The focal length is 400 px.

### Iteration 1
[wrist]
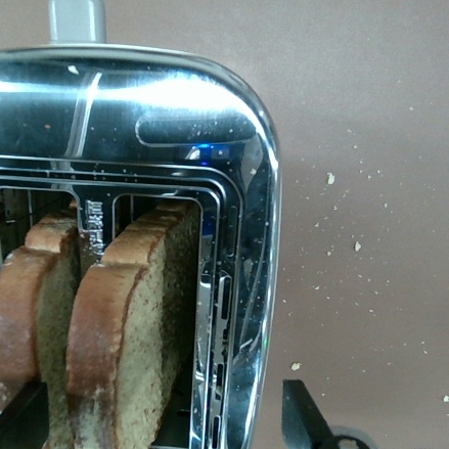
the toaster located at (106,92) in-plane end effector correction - left 2 centimetres and up 12 centimetres

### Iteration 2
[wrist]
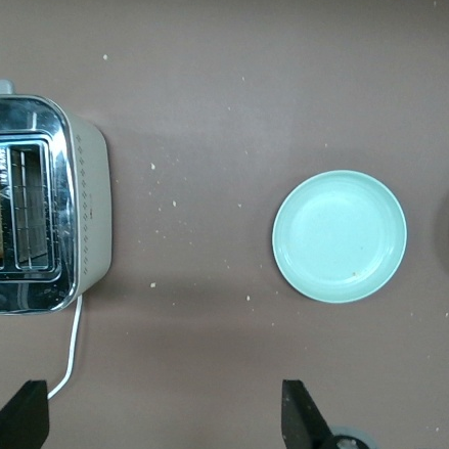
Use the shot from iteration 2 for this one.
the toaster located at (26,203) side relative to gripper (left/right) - left

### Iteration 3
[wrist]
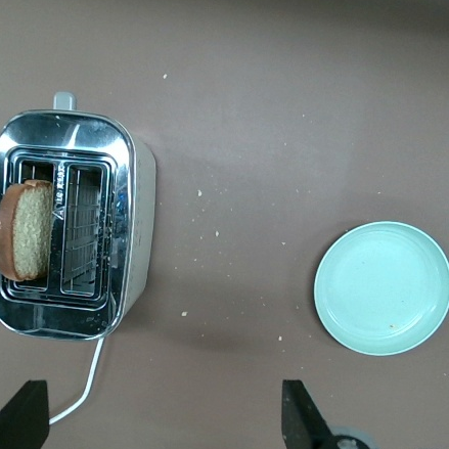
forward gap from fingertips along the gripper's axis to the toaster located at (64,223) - 26 centimetres
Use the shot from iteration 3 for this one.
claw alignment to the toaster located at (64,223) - left 12 centimetres and up 6 centimetres
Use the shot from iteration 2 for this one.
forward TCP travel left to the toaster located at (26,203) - 31 centimetres
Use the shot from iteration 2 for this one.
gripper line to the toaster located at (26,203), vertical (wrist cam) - up 8 centimetres
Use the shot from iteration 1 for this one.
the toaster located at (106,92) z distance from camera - 15 centimetres
